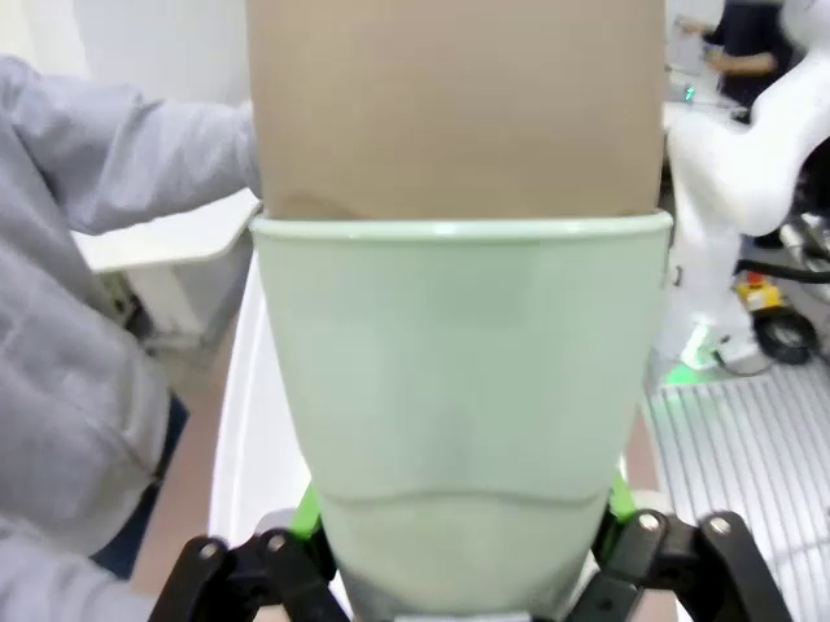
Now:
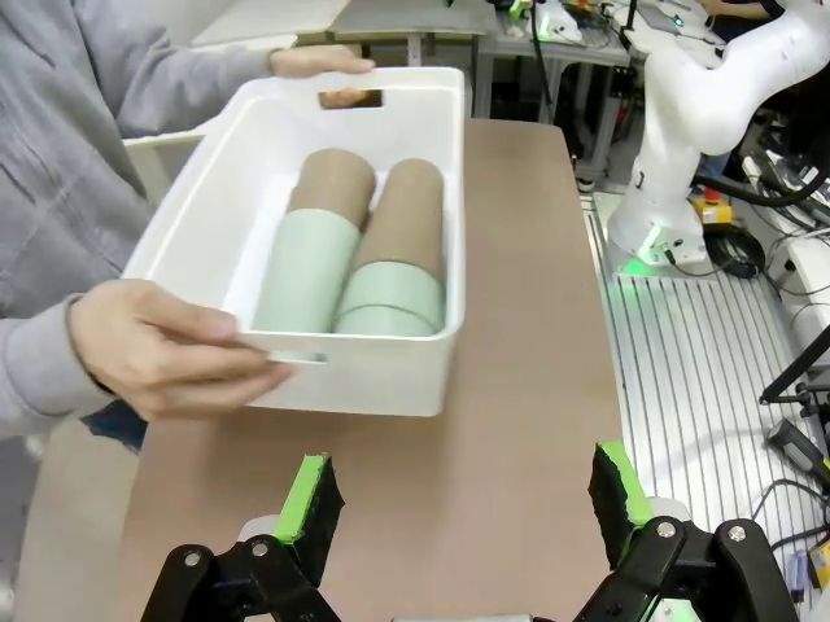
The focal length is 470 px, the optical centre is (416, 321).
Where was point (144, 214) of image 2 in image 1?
[116, 348]
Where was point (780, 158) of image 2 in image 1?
[817, 220]
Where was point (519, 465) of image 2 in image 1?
out of view
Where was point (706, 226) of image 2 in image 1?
[752, 313]
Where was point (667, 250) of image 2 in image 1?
[714, 351]
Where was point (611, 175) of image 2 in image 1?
hidden
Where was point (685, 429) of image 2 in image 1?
hidden
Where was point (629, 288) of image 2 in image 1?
[675, 399]
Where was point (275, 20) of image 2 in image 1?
hidden
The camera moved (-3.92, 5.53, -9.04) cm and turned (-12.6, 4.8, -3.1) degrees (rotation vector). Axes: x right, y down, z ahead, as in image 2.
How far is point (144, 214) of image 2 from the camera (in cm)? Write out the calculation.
Match in image 1: (116, 348)
Lens distortion: too large to triangulate
Depth: about 56.3 cm
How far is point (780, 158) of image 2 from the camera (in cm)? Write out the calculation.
Match in image 1: (817, 220)
Lens distortion: too large to triangulate
Depth: about 92.4 cm
